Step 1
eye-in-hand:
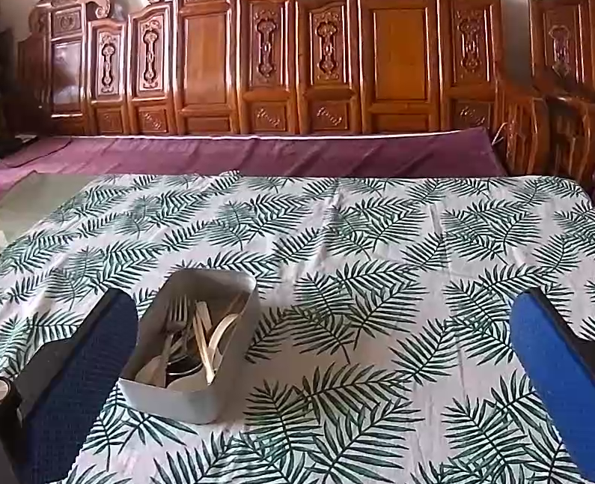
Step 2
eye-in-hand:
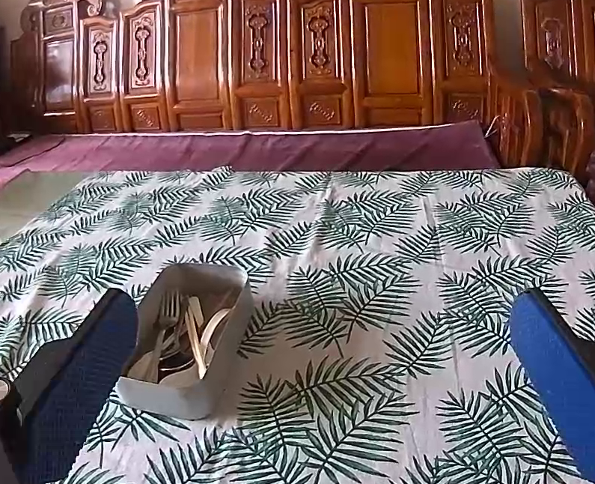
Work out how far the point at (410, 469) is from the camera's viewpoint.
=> I'd say 0.376 metres.
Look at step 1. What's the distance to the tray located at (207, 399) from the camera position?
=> About 0.437 metres from the camera.
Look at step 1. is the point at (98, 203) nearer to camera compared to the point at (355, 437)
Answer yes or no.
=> no
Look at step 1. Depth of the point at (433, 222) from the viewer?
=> It's about 0.757 metres away.
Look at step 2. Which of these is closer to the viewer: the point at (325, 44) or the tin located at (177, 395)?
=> the tin located at (177, 395)
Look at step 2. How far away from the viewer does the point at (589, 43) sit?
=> The camera is 1.205 metres from the point at (589, 43).
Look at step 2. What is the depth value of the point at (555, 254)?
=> The camera is 0.610 metres from the point at (555, 254).
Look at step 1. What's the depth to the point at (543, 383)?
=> It's 0.098 metres away.
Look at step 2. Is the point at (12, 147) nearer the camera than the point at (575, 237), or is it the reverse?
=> The point at (575, 237) sits closer.
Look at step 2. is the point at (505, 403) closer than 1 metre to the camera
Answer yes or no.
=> yes
